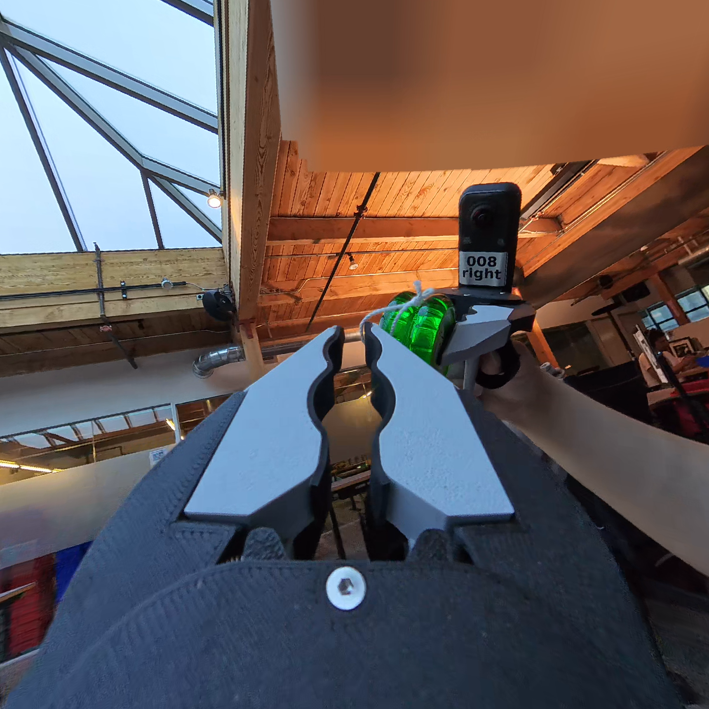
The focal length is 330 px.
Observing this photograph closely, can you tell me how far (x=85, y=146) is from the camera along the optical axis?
137.73 inches

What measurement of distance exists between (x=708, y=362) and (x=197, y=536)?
14.508 feet

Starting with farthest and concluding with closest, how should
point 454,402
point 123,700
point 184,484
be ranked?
point 454,402
point 184,484
point 123,700

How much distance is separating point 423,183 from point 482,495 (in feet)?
13.482

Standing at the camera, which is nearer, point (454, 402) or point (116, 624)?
point (116, 624)

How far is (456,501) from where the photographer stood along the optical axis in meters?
0.066

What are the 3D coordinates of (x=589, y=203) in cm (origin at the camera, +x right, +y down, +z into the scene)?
(339.2, -214.9, 476.4)

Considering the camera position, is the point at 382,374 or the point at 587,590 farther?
the point at 382,374

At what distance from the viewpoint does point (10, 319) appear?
11.271 feet

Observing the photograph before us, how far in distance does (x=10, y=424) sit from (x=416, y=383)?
5.947 metres

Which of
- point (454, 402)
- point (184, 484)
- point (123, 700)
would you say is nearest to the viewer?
point (123, 700)

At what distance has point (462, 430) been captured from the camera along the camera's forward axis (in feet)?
0.268

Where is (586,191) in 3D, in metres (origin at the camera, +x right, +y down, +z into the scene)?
(3.316, -2.299, 4.709)

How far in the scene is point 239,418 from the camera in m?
0.087

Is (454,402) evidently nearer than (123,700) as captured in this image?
No

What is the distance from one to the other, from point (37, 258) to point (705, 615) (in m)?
5.843

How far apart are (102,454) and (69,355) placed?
1.437 m

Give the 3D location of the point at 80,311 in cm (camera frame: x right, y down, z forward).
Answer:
(-298.0, -45.3, 366.4)

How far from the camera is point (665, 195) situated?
399.4cm

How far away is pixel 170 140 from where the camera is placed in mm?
3557

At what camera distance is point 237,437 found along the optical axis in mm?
81

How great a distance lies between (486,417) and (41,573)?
6041 millimetres

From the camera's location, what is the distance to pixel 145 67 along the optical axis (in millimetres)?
2976
